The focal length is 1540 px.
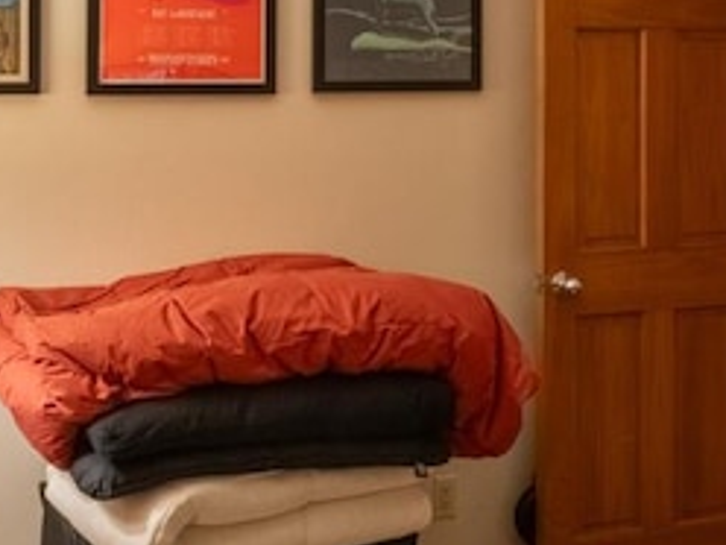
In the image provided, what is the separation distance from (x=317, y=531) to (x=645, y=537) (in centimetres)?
139

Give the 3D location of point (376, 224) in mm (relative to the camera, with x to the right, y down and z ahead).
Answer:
(34, -124, 3980)

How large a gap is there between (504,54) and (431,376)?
1.30 metres

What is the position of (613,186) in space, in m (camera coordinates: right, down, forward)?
(0.66, -0.23, 4.09)

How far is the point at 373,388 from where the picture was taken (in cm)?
305

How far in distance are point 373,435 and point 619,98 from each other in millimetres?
1440

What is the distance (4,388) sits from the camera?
312cm

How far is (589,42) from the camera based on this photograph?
13.2ft

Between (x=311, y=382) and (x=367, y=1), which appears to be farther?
(x=367, y=1)

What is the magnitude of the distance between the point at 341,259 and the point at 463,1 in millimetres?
760

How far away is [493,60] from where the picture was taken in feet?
13.4

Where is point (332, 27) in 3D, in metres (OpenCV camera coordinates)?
(-0.08, -0.61, 3.88)

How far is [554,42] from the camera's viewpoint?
3.98 metres

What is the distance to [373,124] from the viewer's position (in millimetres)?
3964

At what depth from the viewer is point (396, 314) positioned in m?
3.04

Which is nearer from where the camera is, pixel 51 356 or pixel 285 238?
pixel 51 356

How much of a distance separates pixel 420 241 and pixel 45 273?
985mm

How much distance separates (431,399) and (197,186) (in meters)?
0.99

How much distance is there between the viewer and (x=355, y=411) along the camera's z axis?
3.03m

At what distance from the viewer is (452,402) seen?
10.3 feet
